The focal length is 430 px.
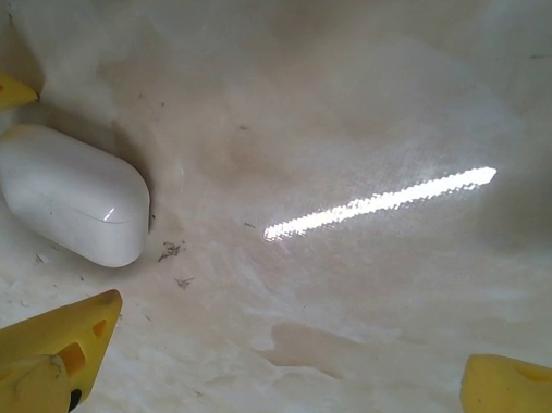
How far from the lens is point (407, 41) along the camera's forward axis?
0.314 ft

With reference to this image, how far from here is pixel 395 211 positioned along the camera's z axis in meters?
0.118

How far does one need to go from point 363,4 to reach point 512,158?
4.9cm

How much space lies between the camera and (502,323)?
4.85 inches

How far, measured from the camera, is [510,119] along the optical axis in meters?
0.096

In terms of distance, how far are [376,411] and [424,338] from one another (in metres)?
0.048

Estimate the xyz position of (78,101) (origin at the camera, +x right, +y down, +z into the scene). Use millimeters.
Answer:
(-67, -35, 143)

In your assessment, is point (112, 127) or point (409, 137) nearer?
point (409, 137)

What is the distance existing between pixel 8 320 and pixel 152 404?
0.110 meters

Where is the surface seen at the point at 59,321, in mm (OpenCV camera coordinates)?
(-76, 40, 146)

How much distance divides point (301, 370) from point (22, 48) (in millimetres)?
155

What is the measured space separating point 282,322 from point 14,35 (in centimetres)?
13.6

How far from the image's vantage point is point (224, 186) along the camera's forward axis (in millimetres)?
137

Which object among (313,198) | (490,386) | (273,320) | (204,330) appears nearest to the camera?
(490,386)

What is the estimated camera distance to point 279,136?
0.120 meters

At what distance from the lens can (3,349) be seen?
131 mm

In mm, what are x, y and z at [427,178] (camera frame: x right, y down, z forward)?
(38, -7, 110)

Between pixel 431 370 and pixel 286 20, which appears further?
pixel 431 370

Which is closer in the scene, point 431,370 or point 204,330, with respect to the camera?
point 431,370

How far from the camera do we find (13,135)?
0.142 meters

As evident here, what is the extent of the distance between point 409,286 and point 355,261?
1.8 cm

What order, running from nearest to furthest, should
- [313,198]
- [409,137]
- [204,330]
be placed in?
[409,137], [313,198], [204,330]

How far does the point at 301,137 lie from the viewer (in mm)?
118
